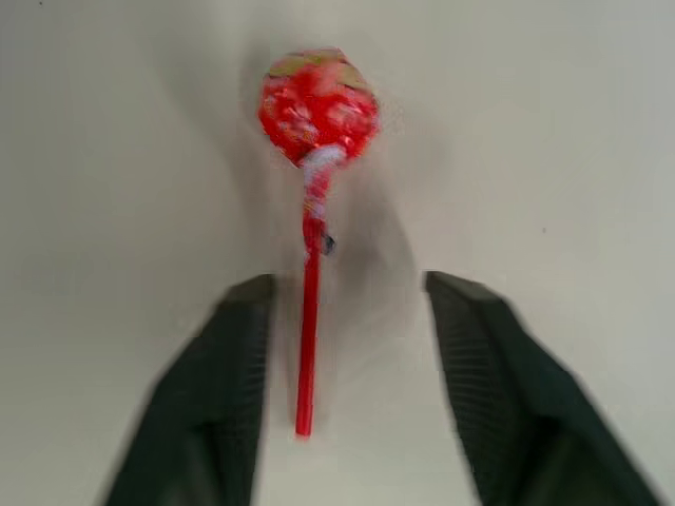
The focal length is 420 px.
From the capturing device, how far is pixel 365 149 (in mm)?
111

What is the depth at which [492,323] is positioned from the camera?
7.2 centimetres

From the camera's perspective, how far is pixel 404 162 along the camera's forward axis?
0.368 feet

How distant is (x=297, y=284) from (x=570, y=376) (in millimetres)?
62

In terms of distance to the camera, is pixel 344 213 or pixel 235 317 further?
pixel 344 213

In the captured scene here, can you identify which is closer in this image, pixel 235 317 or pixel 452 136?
pixel 235 317

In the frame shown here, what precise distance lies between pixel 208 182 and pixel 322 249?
34 millimetres

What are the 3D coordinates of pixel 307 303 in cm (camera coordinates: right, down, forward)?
(-0.6, 1.3, 10.2)

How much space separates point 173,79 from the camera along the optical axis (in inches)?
4.23

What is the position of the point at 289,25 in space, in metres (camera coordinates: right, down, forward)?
(-0.012, -0.062, 0.113)

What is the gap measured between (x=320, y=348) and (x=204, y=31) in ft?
0.29

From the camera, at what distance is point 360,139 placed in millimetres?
101

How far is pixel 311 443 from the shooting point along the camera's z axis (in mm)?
98

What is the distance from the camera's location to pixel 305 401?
0.10 meters

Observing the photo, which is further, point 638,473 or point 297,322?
point 297,322

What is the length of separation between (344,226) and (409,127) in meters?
0.03

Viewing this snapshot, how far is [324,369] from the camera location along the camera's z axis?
0.335 feet

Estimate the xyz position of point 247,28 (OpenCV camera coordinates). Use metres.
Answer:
(-0.023, -0.060, 0.112)

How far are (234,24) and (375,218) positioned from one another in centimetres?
6.5

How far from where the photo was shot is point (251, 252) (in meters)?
0.10

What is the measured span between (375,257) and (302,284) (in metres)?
0.02
